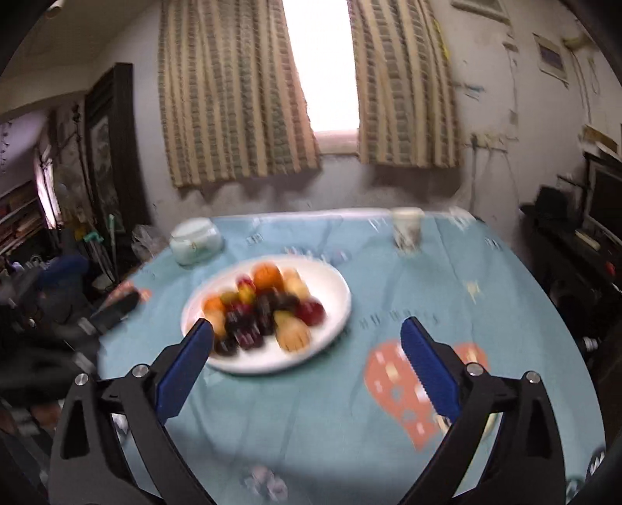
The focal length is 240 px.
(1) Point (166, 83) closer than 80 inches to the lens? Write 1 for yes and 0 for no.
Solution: 1
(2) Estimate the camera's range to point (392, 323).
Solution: That's 12.0 inches.
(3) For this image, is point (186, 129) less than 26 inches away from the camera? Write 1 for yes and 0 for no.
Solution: 0
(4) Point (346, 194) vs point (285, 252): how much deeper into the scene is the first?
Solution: Point (346, 194) sits 23.3 inches further back.
